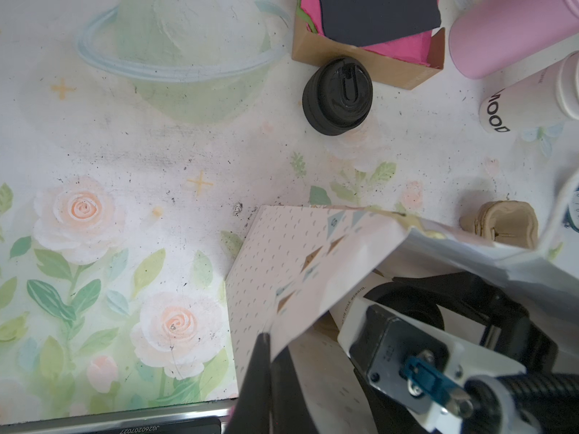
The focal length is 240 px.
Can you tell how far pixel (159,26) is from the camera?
29.4 cm
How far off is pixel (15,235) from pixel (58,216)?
4.6 cm
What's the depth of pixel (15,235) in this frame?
25.2 cm
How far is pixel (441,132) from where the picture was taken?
42.7 cm
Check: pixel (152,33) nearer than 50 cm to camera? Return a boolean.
true
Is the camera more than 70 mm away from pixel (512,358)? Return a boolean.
true
